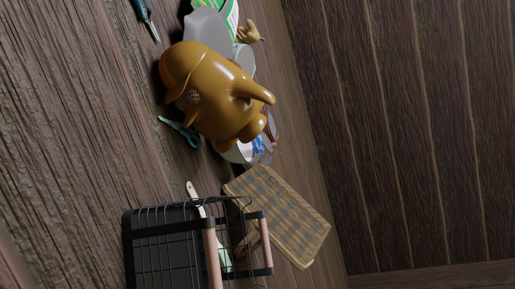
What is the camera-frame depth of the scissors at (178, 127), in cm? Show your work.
Edges: (159, 115), (197, 147)
Real span across the line of sight ≈ 9.0 cm
Span in the image = √((197 − 159)² + (147 − 115)²) = 50 px
Focal length ≈ 370 px
Depth = focal length × real span / span in the image = 370 × 9.0 / 50 = 66.6 cm
